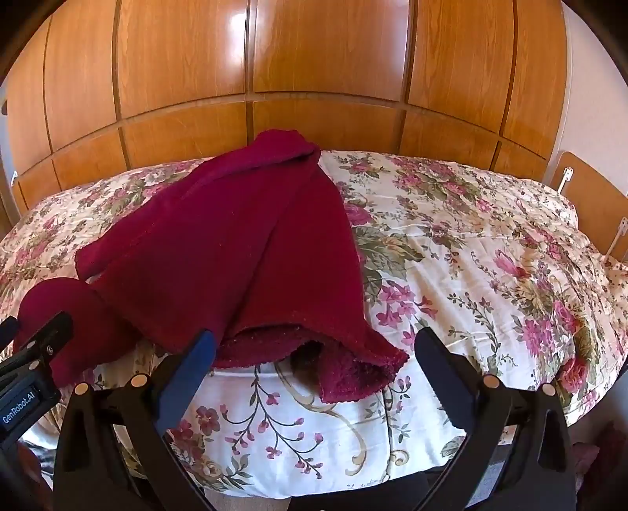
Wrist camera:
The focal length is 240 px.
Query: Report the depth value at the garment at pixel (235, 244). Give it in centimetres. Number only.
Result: 20.3
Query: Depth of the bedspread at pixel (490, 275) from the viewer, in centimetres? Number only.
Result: 24.4
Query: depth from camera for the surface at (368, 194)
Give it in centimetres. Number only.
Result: 36.3
